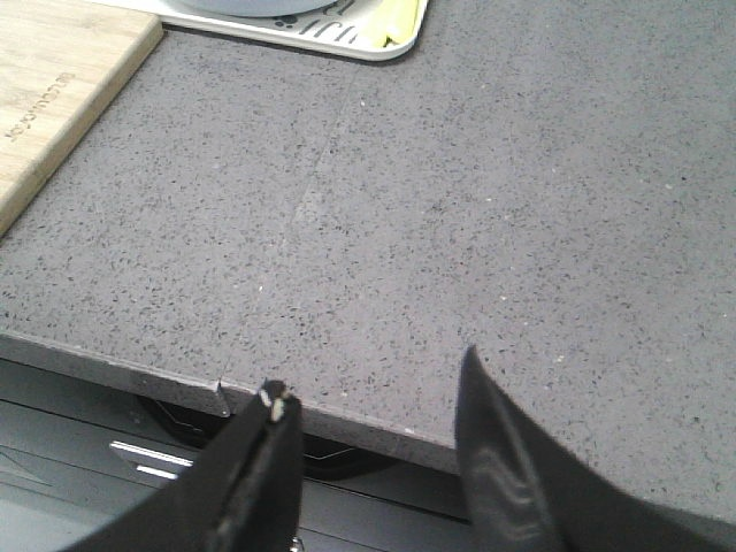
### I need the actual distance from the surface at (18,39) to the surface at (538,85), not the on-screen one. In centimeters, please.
about 39 centimeters

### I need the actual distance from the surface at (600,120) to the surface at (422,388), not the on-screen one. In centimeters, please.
about 25 centimeters

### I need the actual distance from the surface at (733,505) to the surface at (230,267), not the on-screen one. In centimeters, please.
about 27 centimeters

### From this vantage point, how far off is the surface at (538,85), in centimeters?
about 43 centimeters

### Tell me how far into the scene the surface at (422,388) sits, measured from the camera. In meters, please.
about 0.28 meters

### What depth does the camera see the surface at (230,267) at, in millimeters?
about 322 millimeters

